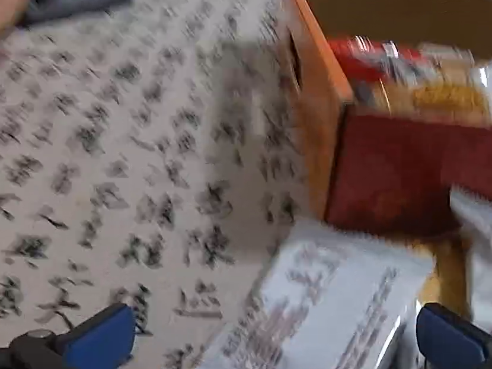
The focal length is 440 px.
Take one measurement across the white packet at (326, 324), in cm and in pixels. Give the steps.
Actual span ≈ 5.7 cm
Edges: (252, 291), (393, 355)
Apparent span = √((393 − 252)² + (355 − 291)²) = 155 px
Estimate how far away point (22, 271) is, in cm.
17.0
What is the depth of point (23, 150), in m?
0.230
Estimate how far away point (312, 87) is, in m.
0.206
